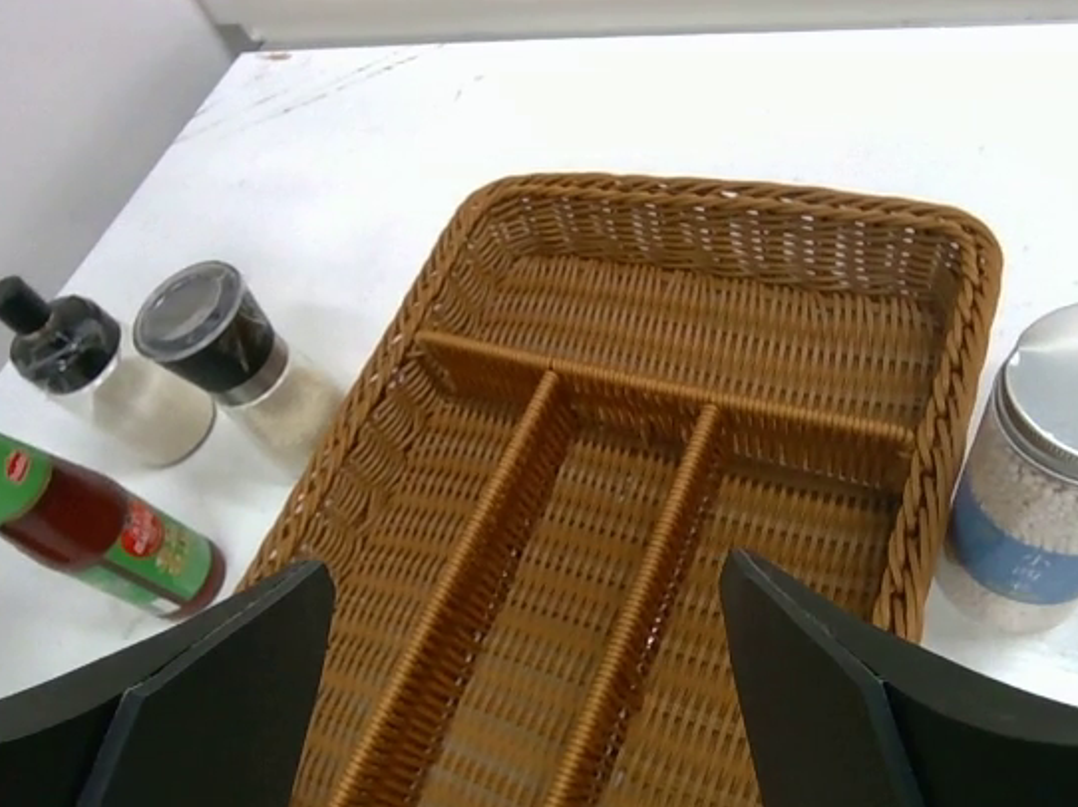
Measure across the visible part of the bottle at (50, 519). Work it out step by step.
Physical size ~ 4.8 cm
Opposite edges: (34, 557), (76, 465)
Apparent size = sqrt((76 - 34)**2 + (557 - 465)**2) = 101 px
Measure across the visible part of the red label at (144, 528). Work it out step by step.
Physical size ~ 2.6 cm
Opposite edges: (137, 557), (149, 509)
Apparent size = sqrt((149 - 137)**2 + (557 - 509)**2) = 49 px
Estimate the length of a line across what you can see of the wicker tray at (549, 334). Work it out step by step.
Physical size ~ 30.0 cm
Opposite edges: (265, 546), (928, 582)
Apparent size = sqrt((928 - 265)**2 + (582 - 546)**2) = 664 px
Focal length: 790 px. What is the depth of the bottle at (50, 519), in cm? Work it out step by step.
Distance = focal length * physical size / apparent size = 790 * 4.8 / 101 = 37.5 cm
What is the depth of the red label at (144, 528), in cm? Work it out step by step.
Distance = focal length * physical size / apparent size = 790 * 2.6 / 49 = 41.9 cm
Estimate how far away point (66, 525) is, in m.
0.38
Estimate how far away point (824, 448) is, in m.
0.35
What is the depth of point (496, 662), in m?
0.38
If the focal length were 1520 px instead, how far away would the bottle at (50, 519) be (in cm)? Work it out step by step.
Distance = focal length * physical size / apparent size = 1520 * 4.8 / 101 = 72.2 cm
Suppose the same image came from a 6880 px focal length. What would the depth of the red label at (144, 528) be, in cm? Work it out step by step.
Distance = focal length * physical size / apparent size = 6880 * 2.6 / 49 = 365.1 cm
